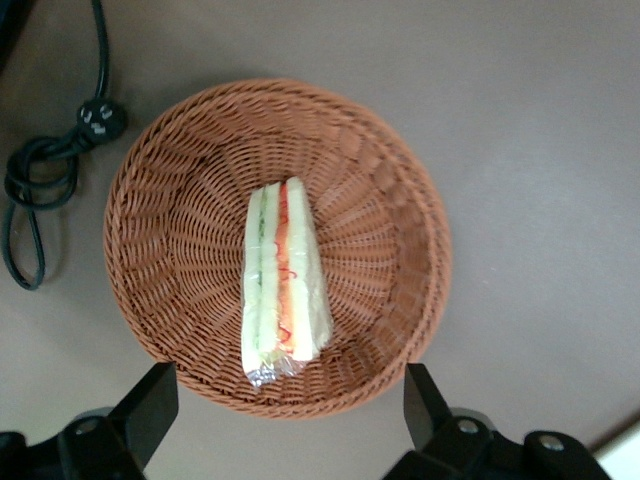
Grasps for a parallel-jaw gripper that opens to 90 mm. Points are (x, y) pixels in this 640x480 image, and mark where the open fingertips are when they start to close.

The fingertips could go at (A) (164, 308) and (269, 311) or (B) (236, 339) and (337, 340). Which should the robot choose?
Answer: B

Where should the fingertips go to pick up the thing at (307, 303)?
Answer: [[226, 318], [336, 317]]

